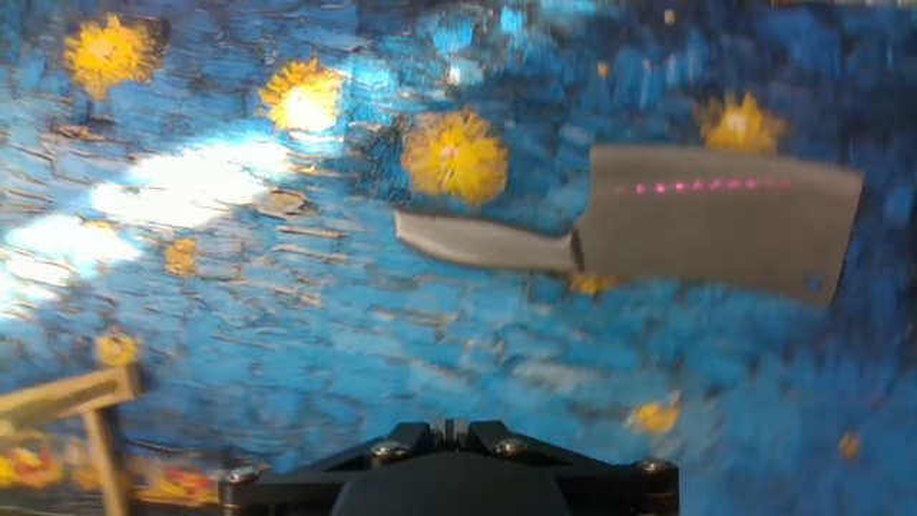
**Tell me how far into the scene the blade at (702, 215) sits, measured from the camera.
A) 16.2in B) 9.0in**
A

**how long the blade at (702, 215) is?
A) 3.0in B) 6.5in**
B

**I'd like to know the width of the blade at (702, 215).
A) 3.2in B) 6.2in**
A

